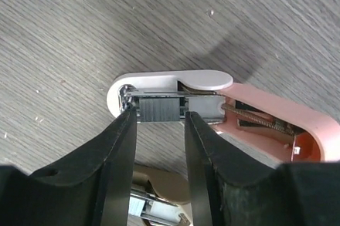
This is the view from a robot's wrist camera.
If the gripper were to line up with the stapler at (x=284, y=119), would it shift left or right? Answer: right
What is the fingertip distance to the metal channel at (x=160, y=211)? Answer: 6.3 cm
